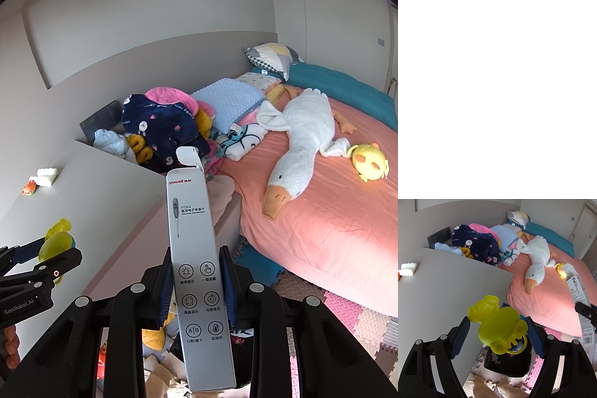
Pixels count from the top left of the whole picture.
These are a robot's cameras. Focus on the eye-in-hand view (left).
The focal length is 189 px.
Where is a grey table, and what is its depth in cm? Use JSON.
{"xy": [100, 202], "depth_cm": 31.6}
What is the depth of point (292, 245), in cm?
66.9
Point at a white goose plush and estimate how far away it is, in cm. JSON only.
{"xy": [299, 144], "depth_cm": 61.2}
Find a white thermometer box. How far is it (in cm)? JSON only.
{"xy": [198, 275], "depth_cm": 9.8}
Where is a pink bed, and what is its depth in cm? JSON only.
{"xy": [351, 221], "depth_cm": 50.0}
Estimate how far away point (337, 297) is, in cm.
69.9
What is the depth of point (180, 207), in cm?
11.5
